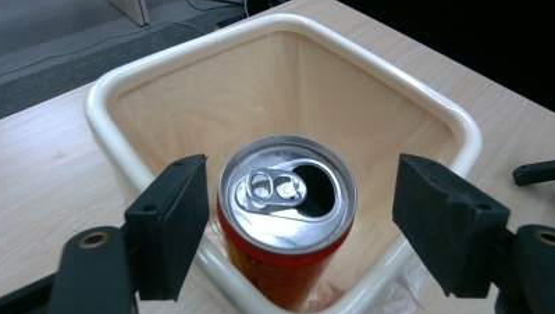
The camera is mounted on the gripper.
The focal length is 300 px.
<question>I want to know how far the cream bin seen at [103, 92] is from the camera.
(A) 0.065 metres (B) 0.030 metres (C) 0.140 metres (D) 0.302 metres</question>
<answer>(C)</answer>
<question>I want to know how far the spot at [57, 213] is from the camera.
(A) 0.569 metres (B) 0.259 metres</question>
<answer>(B)</answer>
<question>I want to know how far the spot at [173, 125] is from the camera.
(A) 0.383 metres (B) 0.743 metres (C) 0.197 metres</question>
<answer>(C)</answer>
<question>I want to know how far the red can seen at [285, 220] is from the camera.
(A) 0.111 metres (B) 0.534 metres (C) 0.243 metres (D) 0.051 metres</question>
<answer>(A)</answer>
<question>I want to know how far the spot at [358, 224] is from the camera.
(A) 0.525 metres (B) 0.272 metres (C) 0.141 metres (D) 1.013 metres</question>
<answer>(B)</answer>
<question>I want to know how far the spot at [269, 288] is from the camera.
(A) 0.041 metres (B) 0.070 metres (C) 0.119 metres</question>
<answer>(C)</answer>
